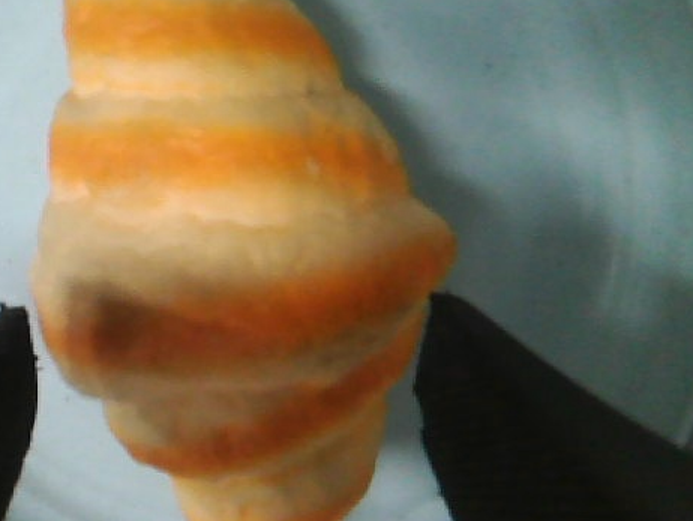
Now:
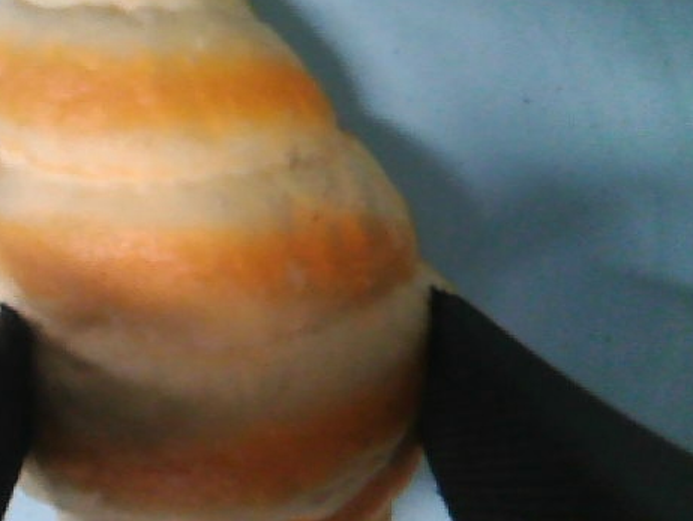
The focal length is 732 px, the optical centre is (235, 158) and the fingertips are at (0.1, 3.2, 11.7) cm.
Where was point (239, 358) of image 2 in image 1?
[268, 228]
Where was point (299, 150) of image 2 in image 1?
[314, 85]
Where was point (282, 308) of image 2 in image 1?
[302, 191]
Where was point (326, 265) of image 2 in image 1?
[335, 163]
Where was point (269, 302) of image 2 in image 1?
[292, 185]
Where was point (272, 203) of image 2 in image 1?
[295, 115]
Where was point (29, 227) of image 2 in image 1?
[106, 131]
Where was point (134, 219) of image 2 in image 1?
[191, 121]
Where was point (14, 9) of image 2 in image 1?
out of view
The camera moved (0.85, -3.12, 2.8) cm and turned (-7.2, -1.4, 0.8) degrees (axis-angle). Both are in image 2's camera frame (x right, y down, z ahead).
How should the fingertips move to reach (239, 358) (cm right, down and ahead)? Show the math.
In image 1: (268, 228)
Lens distortion: small
Corrected for the turn = (268, 228) rotated by (7.2, 1.4, -0.8) degrees = (286, 135)
Disparity in y = 135 − 358 = -223 px
Pixels from centre = 135 − 158 = -23 px
Depth = (focal length × move down − pixels from centre × move ahead) ÷ disparity = (732 × (-3.12) − (-23) × 2.8) ÷ (-223) = (-2283.84 − (-64.4)) ÷ (-223) = -2219.44 ÷ (-223) = 10.0 cm
Right of the camera = (x − centre x) × depth ÷ focal length = (239 − 235) × 10.0 ÷ 732 = 0.1 cm
Down from the camera = (y − centre y) × depth ÷ focal length = (358 − 158) × 10.0 ÷ 732 = 2.7 cm
Offset = (right, down, depth) − fingertips = (0.1, 2.7, 10.0) − (0.1, 3.2, 11.7) = (0.0, -0.5, -1.7) cm
Between the fingers? maybe
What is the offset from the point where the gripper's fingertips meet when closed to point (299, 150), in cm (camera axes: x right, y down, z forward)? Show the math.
In image 1: (314, 85)
Lens distortion: small
Corrected for the turn = (314, 85) rotated by (7.2, 1.4, -0.8) degrees = (332, -11)
Disparity in y = -11 − 150 = -161 px
Pixels from centre = -11 − 158 = -169 px
Depth = (focal length × move down − pixels from centre × move ahead) ÷ disparity = (732 × (-3.12) − (-169) × 2.8) ÷ (-161) = (-2283.84 − (-473.2)) ÷ (-161) = -1810.64 ÷ (-161) = 11.2 cm
Right of the camera = (x − centre x) × depth ÷ focal length = (299 − 235) × 11.2 ÷ 732 = 1.0 cm
Down from the camera = (y − centre y) × depth ÷ focal length = (150 − 158) × 11.2 ÷ 732 = -0.1 cm
Offset = (right, down, depth) − fingertips = (1.0, -0.1, 11.2) − (0.1, 3.2, 11.7) = (0.9, -3.3, -0.5) cm
Between the fingers? no
